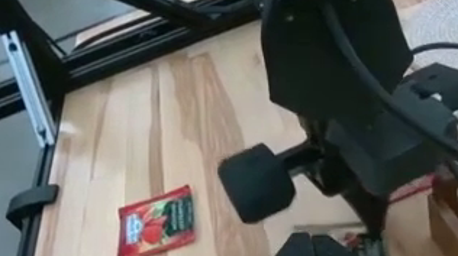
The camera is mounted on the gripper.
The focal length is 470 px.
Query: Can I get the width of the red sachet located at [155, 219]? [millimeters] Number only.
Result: 74
